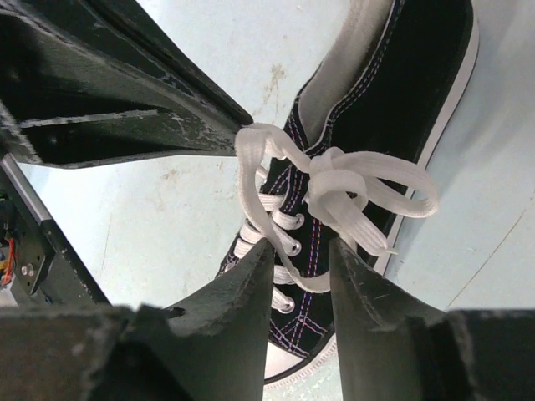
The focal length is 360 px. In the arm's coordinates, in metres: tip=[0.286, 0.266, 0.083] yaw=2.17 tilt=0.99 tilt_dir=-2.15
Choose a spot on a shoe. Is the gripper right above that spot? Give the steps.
Shoe: at (375, 102)
Going straight down, the gripper lands at: (365, 230)
Gap right in the image ≈ 0.023 m
Gap up in the image ≈ 0.062 m
Image right, in the arm's axes = (cos(yaw), sin(yaw)) = (cos(2.17), sin(2.17)) = (-0.564, 0.826)
Image up, in the arm's axes = (-sin(yaw), cos(yaw)) = (-0.826, -0.564)
Move = gap right × image right + gap up × image up = 0.023 × (-0.564, 0.826) + 0.062 × (-0.826, -0.564) = (-0.064, -0.016) m
New position = tip + move = (0.286, 0.266) + (-0.064, -0.016) = (0.222, 0.250) m
Length of the move = √((-0.064)² + (-0.016)²) = 0.066 m
Lined up (within 0.02 m)? 0.066 ≥ 0.02, so no
